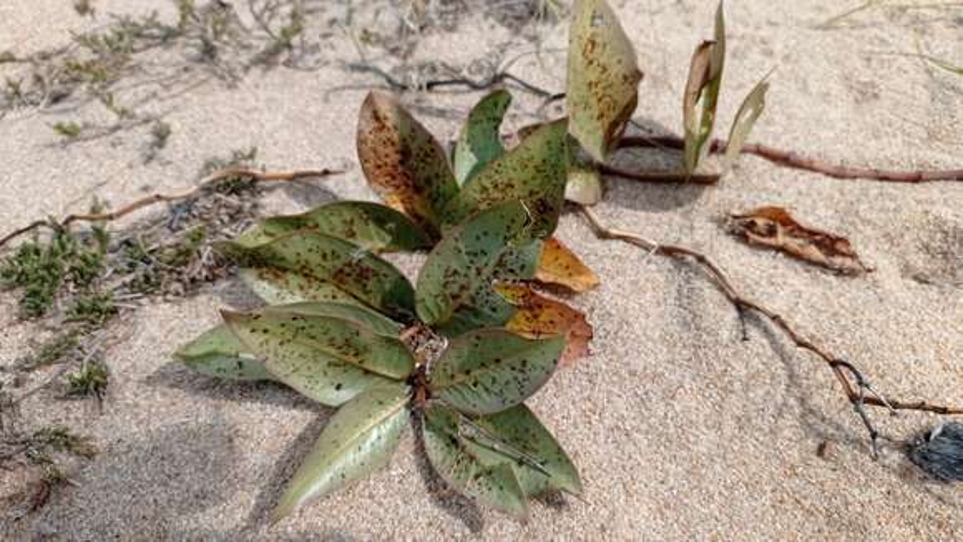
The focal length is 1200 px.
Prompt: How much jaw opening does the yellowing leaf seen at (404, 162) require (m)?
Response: ~0.041 metres.

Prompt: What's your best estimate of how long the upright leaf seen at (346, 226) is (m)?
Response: ~0.096 metres.

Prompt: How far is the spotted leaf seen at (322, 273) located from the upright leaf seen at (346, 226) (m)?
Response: ~0.038 metres.

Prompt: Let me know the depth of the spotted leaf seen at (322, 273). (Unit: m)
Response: ~0.586 metres.

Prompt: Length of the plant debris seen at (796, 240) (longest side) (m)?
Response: ~0.081 metres.

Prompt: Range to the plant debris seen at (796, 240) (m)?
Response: ~0.654 metres.

